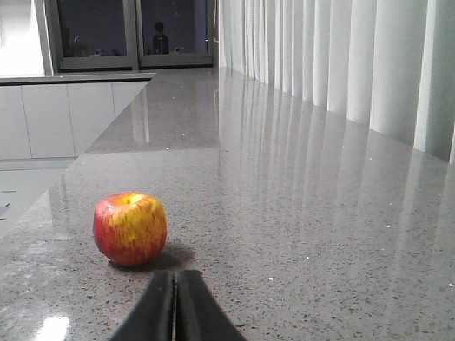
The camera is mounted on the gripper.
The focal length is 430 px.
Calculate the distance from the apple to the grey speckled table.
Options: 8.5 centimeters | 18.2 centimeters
18.2 centimeters
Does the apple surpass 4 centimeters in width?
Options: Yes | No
Yes
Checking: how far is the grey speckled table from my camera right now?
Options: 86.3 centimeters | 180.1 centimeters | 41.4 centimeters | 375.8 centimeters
41.4 centimeters
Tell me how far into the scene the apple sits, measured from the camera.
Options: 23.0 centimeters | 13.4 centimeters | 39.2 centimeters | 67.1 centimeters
39.2 centimeters
